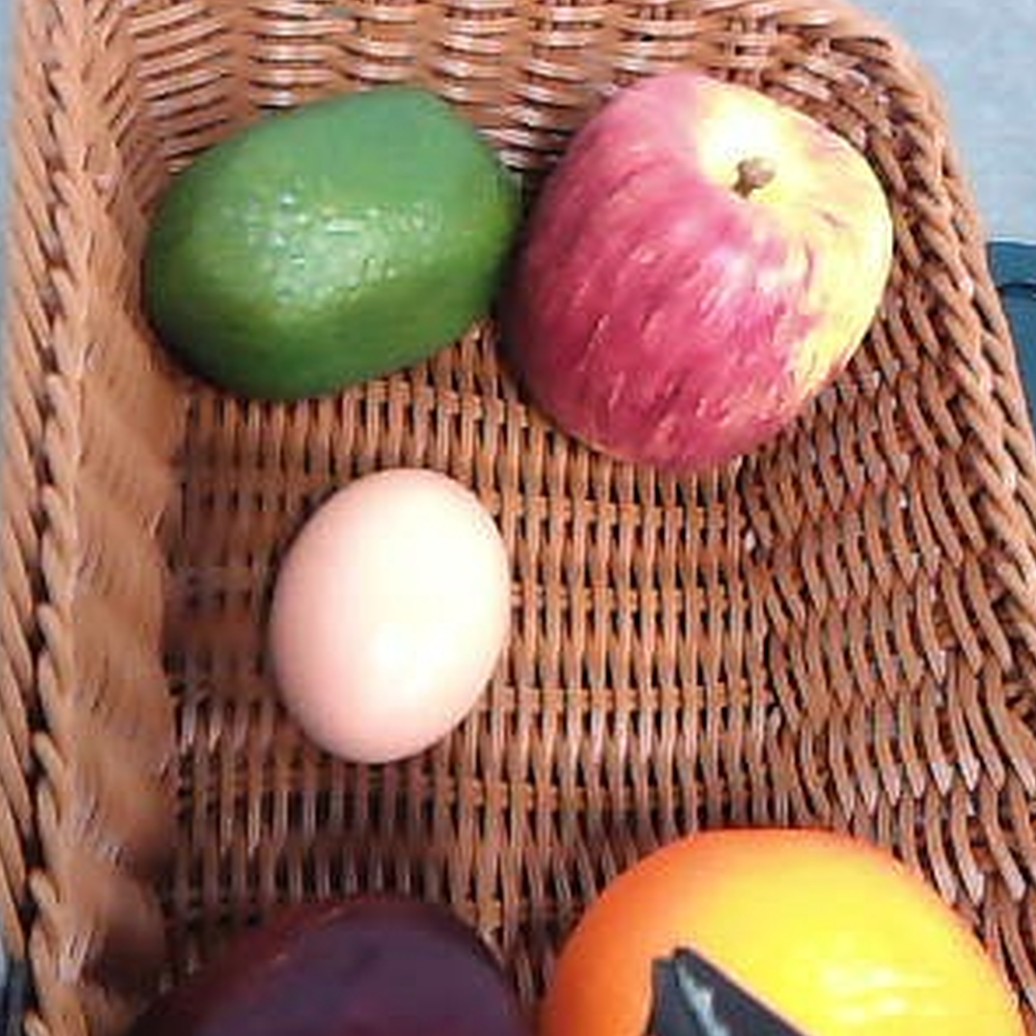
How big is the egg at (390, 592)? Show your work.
Actual size: about 5.5 cm
Edge pixels: (390, 470), (390, 761)
Size in pixels = 761 - 470 = 291 px
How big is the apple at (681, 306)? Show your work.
Actual size: about 7.6 cm
Edge pixels: (609, 452), (783, 105)
Size in pixels = sqrt((783 - 609)^2 + (452 - 105)^2) = 388 px
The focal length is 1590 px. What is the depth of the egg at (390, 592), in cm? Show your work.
Depth = focal length * actual size / size in pixels = 1590 * 5.5 / 291 = 30.1 cm
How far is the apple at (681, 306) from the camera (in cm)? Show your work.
Depth = focal length * actual size / size in pixels = 1590 * 7.6 / 388 = 31.1 cm
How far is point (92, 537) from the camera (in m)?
0.27
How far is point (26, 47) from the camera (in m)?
0.30
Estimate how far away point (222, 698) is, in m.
0.31
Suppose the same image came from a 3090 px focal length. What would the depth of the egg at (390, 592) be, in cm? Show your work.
Depth = focal length * actual size / size in pixels = 3090 * 5.5 / 291 = 58.4 cm
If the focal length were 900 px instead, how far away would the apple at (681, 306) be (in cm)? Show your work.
Depth = focal length * actual size / size in pixels = 900 * 7.6 / 388 = 17.6 cm
